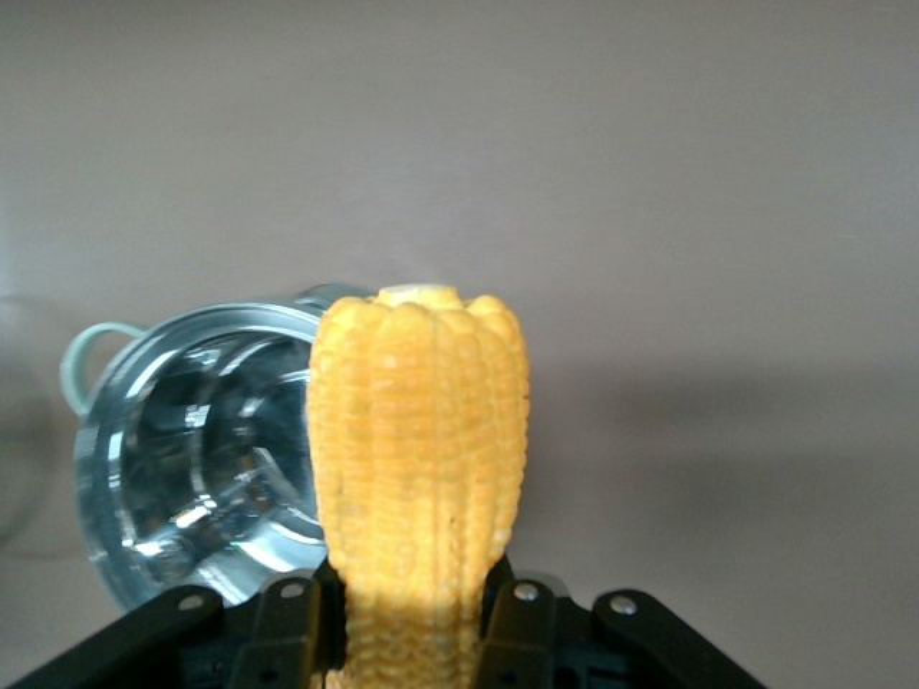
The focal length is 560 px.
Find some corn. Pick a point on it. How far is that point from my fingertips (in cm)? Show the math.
Where the fingertips would meet: at (426, 549), depth ≈ 16.4 cm
Corn: at (420, 383), depth ≈ 11.5 cm
Ahead = object depth − fingertip depth = 11.5 − 16.4 = -4.9 cm
Right of the fingertips ≈ 0.2 cm
Down from the fingertips ≈ -5.2 cm
Distance = √(ahead² + right² + down²) = √((-4.9)² + 0.2² + (-5.2)²) = 7.1 cm
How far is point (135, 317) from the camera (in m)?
0.475
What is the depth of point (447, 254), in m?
0.425
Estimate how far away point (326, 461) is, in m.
0.121
